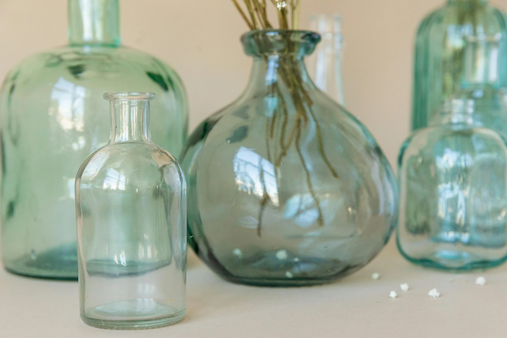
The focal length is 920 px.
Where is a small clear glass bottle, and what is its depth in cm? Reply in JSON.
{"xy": [130, 226], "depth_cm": 52.8}
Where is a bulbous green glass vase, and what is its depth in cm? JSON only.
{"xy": [286, 176], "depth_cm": 58.4}
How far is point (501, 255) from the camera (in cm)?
68.3
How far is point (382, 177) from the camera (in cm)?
61.7
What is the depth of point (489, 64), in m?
0.758
